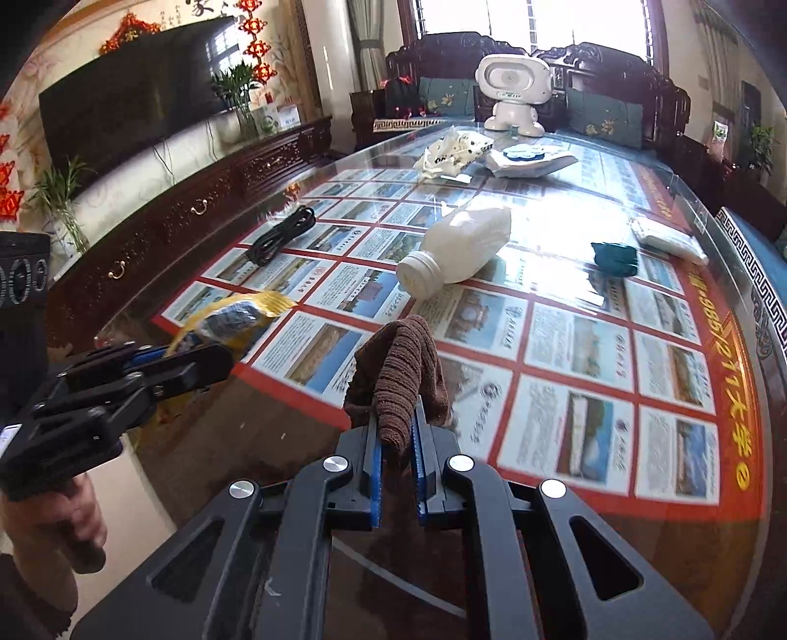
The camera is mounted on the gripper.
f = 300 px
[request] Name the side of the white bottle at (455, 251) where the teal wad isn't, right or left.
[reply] Left
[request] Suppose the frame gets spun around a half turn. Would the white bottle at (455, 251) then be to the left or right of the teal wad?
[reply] Right
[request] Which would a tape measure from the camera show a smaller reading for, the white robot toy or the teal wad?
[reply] The teal wad
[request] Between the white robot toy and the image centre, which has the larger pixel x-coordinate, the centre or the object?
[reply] The object
